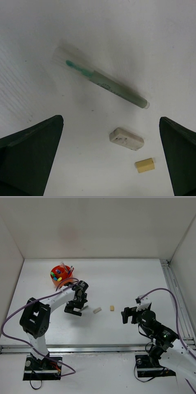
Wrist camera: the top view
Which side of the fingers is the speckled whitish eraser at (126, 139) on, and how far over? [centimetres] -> Right 1.9 centimetres.
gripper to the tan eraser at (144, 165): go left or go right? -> Right.
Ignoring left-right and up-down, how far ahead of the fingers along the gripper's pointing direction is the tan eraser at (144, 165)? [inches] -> Approximately 0.4 inches.
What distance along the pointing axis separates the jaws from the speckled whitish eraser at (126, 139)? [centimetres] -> Approximately 1.8 centimetres.
